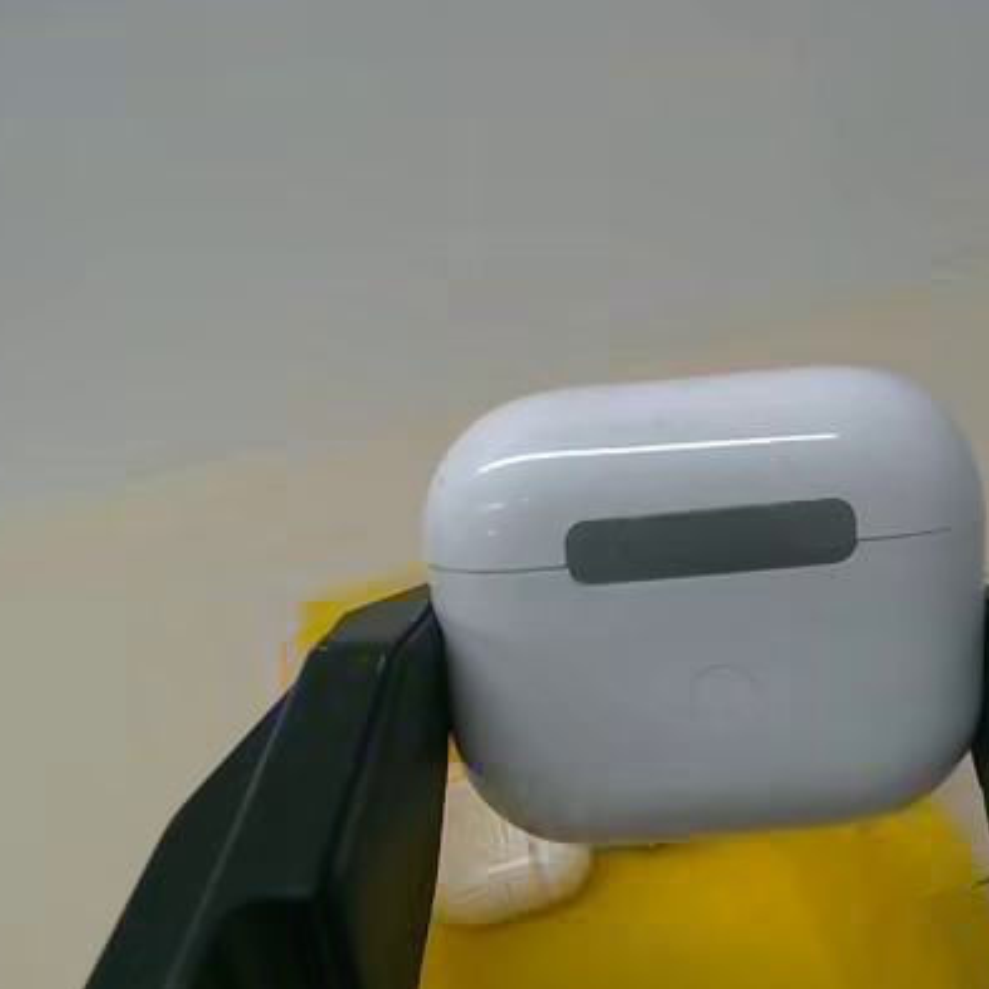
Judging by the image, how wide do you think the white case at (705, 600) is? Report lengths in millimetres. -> 48 millimetres
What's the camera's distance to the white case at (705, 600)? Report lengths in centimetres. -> 8.5 centimetres
